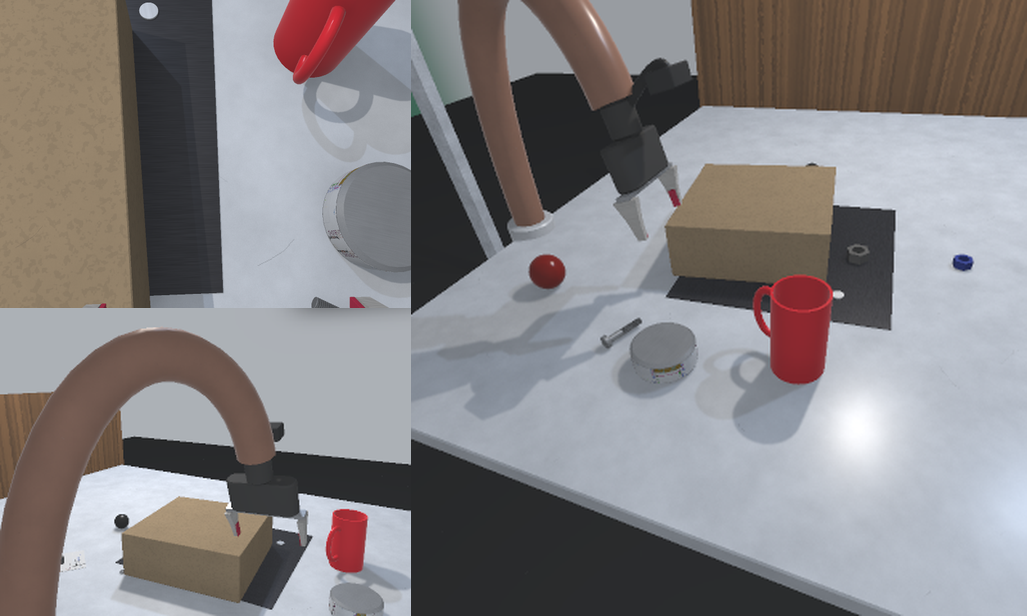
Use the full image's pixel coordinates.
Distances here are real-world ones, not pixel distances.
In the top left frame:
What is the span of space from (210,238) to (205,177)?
5.1 cm

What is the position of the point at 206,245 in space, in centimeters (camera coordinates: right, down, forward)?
(0.1, 7.5, 28.2)

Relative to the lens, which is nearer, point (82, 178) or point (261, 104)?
point (82, 178)

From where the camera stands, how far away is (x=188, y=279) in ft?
0.901

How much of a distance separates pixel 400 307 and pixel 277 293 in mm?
102

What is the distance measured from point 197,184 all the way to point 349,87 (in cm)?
17.3

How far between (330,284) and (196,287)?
0.110 m

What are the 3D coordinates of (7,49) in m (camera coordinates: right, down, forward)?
(-0.122, -0.064, 0.213)

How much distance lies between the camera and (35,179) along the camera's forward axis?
0.638ft

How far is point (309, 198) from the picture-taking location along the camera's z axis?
0.980 ft

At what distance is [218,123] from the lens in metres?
0.310

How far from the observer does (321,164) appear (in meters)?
0.307

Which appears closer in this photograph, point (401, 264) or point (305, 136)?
point (401, 264)

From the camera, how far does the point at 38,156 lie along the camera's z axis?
0.649 feet

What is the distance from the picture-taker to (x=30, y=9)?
0.724 feet

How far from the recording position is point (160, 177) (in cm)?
29.3

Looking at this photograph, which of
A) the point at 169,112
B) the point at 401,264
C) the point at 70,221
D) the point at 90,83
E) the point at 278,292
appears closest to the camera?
the point at 70,221
